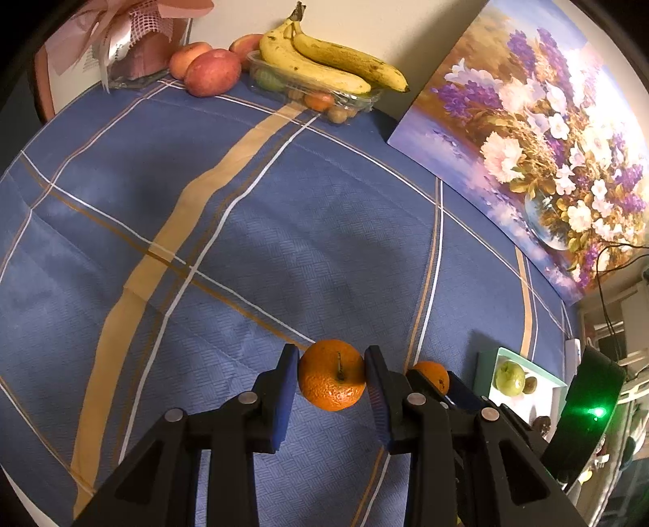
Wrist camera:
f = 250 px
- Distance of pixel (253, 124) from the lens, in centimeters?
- ~23.2 centimeters
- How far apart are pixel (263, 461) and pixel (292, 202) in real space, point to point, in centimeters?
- ~21.1 centimeters
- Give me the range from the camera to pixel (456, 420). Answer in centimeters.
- ~6.9 centimeters
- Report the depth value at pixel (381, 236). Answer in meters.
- ~0.235 meters
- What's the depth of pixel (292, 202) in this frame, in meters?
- ~0.212 meters
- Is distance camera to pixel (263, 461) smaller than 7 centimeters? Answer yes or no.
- no
